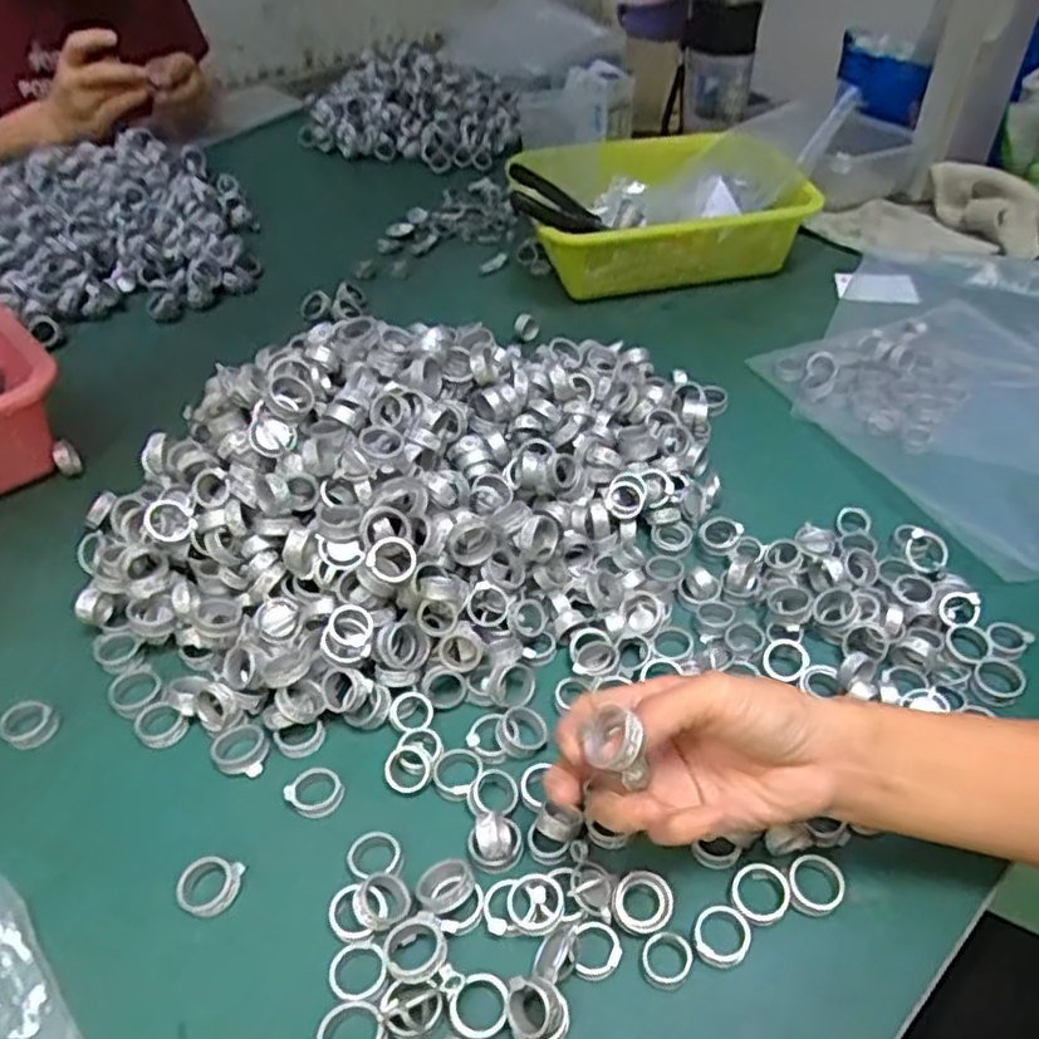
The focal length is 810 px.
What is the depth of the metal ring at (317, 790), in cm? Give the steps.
Edge pixels: (282, 792), (344, 792)
True size ≈ 3.2 cm
Size in pixels = 344 − 282 = 62 px
Distance from the camera = focal length × true size ÷ size in pixels = 810 × 3.2 ÷ 62 = 41.8 cm
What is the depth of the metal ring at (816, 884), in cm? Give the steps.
Edge pixels: (815, 854), (815, 917)
True size ≈ 3.0 cm
Size in pixels = 917 − 854 = 63 px
Distance from the camera = focal length × true size ÷ size in pixels = 810 × 3.0 ÷ 63 = 38.6 cm
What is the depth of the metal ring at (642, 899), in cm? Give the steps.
Edge pixels: (643, 870), (643, 936)
True size ≈ 3.1 cm
Size in pixels = 936 − 870 = 66 px
Distance from the camera = focal length × true size ÷ size in pixels = 810 × 3.1 ÷ 66 = 38.0 cm
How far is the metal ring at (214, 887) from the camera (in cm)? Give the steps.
Edge pixels: (175, 885), (243, 885)
True size ≈ 3.2 cm
Size in pixels = 243 − 175 = 68 px
Distance from the camera = focal length × true size ÷ size in pixels = 810 × 3.2 ÷ 68 = 38.1 cm
